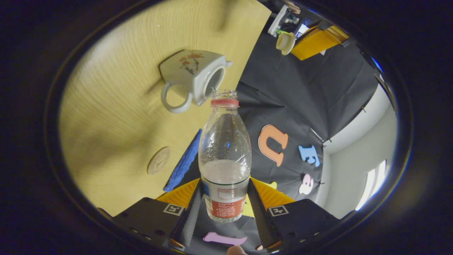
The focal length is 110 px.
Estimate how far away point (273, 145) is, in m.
0.735
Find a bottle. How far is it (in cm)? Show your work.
Pixel: (224, 148)
Edge pixels: (198, 156), (251, 156)
Size in the image = 251 − 198 = 53 px
True size ≈ 5.4 cm
Depth = focal length × true size ÷ size in the image = 110 × 5.4 ÷ 53 = 11.2 cm
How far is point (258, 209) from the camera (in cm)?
7.5
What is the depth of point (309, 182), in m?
0.727
